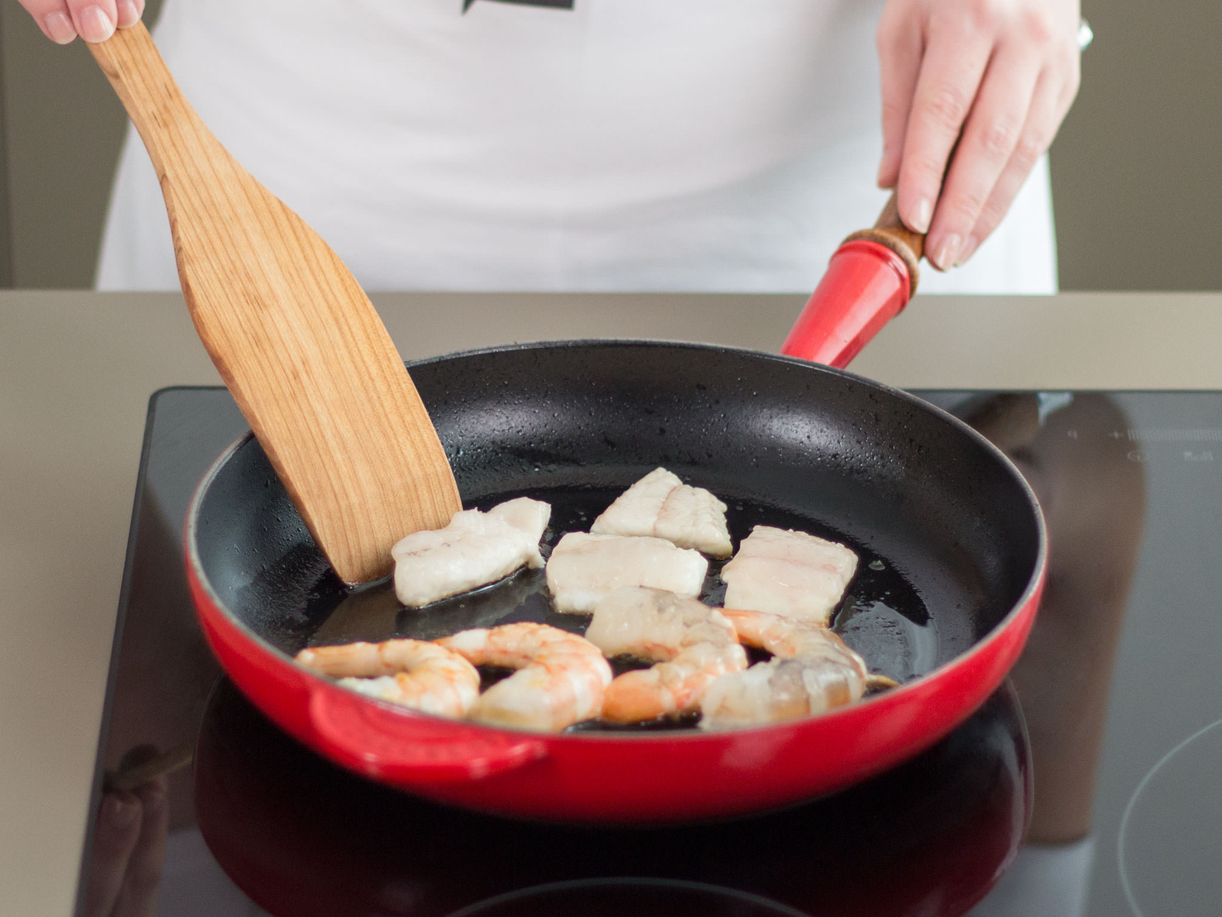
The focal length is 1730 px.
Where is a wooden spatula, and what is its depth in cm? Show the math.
Location: (290, 337)
Opposite edges: (119, 33), (402, 532)
Apparent size = √((402 − 119)² + (532 − 33)²) = 574 px
Actual size ≈ 18.4 cm
Depth = focal length × actual size / apparent size = 1730 × 18.4 / 574 = 55.5 cm
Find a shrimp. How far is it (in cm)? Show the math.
Location: (401, 674)
Opposite edges: (298, 653), (478, 689)
Apparent size = √((478 − 298)² + (689 − 653)²) = 184 px
Actual size ≈ 5.0 cm
Depth = focal length × actual size / apparent size = 1730 × 5.0 / 184 = 47.0 cm
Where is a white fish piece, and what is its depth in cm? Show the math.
Location: (619, 569)
Opposite edges: (548, 572), (707, 564)
Apparent size = √((707 − 548)² + (572 − 564)²) = 159 px
Actual size ≈ 5.1 cm
Depth = focal length × actual size / apparent size = 1730 × 5.1 / 159 = 55.5 cm
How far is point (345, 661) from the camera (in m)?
0.490
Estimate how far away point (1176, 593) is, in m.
0.551
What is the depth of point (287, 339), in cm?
55.7
